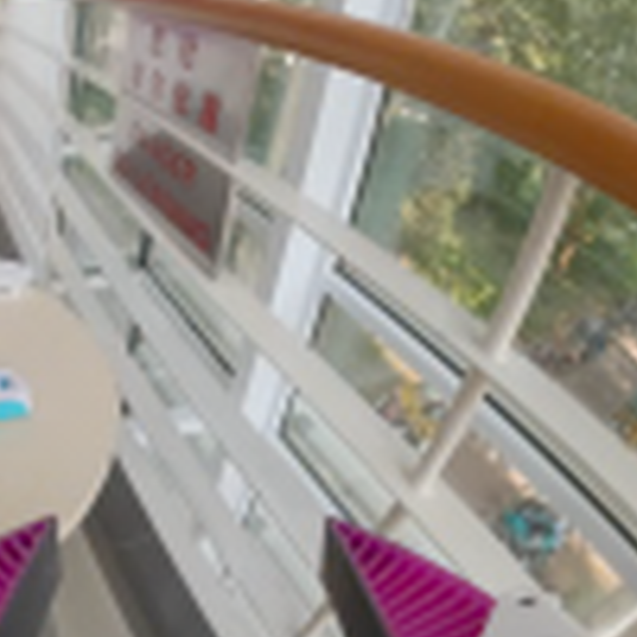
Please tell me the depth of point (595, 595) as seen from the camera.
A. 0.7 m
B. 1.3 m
B
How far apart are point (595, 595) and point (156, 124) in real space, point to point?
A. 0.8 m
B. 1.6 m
B
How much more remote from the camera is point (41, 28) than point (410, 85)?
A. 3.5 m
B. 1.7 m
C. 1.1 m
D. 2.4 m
B
